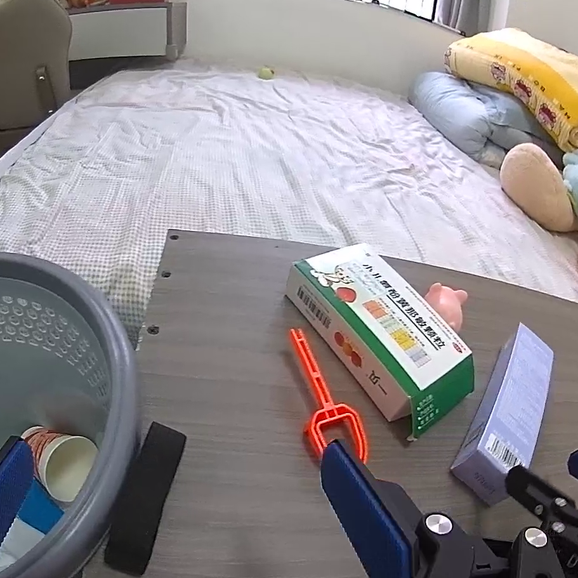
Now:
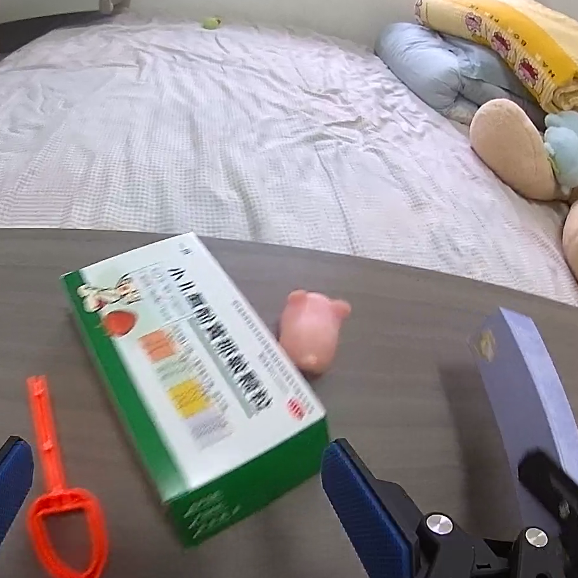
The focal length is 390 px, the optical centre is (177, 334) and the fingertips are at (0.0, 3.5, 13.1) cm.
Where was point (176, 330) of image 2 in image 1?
[381, 301]
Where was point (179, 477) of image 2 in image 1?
[412, 383]
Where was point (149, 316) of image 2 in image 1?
[363, 292]
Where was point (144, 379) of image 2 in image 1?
[375, 327]
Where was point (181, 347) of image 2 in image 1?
[388, 310]
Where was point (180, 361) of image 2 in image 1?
[391, 318]
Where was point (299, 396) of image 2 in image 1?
[456, 341]
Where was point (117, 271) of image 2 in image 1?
[330, 263]
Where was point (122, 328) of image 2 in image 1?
[350, 297]
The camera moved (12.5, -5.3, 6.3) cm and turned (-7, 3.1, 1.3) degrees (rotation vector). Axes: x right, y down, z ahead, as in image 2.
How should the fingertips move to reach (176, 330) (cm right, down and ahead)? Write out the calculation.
Match in image 1: (381, 301)
Lens distortion: too large to triangulate
Depth by eye: about 17.8 cm
Right of the camera = (x - centre x) * depth / focal length = (176 - 177) * 17.8 / 390 = 0.0 cm
Down from the camera = (y - centre y) * depth / focal length = (330 - 334) * 17.8 / 390 = -0.2 cm
From the fingertips = (right, down, depth) - fingertips = (0.0, -0.2, 17.8) - (0.0, 3.5, 13.1) = (0.0, -3.7, 4.7) cm
Between the fingers? no
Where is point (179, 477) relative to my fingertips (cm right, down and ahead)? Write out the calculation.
Match in image 1: (412, 383)
Lens distortion: too large to triangulate
Depth by eye: about 14.2 cm
Right of the camera: about 0.0 cm
Down from the camera: about 5.4 cm
From the fingertips = (right, down, depth) - fingertips = (0.0, 5.4, 14.2) - (0.0, 3.5, 13.1) = (0.0, 1.9, 1.1) cm
Between the fingers? no
